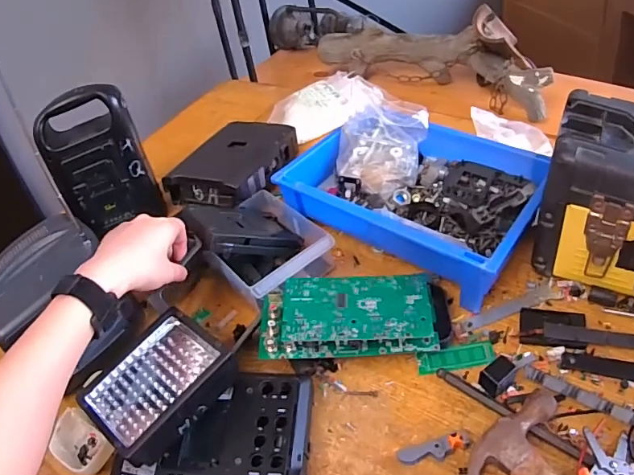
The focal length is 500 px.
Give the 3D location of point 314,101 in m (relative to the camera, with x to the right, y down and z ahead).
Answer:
(-0.008, -0.233, 0.830)

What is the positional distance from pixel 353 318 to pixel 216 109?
0.626m

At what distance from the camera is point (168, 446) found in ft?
1.381

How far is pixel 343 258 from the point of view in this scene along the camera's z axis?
0.612 meters

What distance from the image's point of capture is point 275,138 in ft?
2.449

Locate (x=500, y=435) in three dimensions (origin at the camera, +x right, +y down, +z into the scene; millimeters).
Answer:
(157, 174, 387)

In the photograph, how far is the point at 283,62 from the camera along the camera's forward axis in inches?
52.70

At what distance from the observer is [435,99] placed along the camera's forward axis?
3.465ft

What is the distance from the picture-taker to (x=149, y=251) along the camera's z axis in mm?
448

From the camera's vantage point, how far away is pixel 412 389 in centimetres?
47.0

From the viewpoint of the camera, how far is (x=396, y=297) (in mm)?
489

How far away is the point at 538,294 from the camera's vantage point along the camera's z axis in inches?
20.75

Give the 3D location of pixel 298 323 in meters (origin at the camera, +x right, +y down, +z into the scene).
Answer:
(-0.018, 0.083, 0.479)

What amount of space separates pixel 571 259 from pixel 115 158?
59.3 cm
